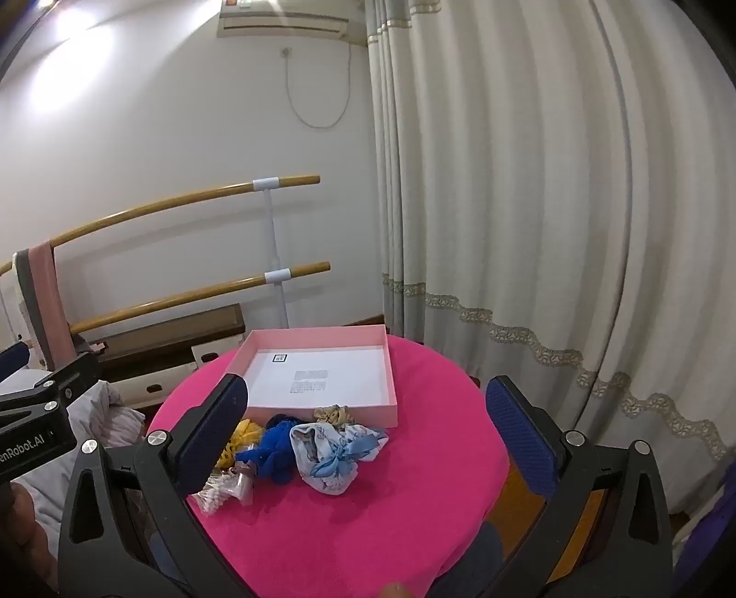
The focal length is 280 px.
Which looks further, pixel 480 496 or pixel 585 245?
pixel 585 245

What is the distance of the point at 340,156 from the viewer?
167.6 centimetres

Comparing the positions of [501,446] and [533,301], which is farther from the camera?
[533,301]

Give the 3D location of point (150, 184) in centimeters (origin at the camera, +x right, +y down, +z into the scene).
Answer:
(-118.1, -61.1, 114.2)

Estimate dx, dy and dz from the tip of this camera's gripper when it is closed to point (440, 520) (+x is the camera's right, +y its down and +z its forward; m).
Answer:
(0.082, 0.210, 0.102)

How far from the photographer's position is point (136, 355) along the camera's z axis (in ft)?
3.537

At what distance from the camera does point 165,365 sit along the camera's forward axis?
1180 millimetres

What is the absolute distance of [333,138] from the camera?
63.35 inches

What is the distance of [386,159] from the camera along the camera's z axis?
4.974 ft

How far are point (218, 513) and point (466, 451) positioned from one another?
328 millimetres

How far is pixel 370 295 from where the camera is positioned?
212.3cm

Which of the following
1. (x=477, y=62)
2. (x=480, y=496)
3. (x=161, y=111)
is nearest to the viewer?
(x=480, y=496)

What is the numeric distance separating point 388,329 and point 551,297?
49.89 inches

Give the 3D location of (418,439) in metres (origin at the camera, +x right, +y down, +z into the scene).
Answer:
(0.074, 0.199, 0.355)

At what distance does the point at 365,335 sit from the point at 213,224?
4.230ft

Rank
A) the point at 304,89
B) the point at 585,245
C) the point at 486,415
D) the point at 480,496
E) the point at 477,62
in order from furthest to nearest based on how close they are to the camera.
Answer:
the point at 304,89
the point at 477,62
the point at 585,245
the point at 486,415
the point at 480,496

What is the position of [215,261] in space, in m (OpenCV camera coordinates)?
(-0.872, -0.203, 1.483)

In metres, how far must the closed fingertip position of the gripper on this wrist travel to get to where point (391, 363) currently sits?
0.417

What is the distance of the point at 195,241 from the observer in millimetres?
1389

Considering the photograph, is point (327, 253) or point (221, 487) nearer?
point (221, 487)

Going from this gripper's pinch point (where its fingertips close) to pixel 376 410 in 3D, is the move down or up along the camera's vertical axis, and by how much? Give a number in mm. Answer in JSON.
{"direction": "down", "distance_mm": 120}

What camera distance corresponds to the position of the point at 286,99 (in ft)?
4.491

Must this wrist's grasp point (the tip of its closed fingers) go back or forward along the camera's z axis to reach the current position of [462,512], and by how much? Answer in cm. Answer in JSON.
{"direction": "forward", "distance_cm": 10.8}

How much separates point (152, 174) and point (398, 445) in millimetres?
1684

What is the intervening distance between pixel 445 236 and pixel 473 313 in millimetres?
401

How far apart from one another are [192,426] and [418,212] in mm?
1537

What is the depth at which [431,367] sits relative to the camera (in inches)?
20.12
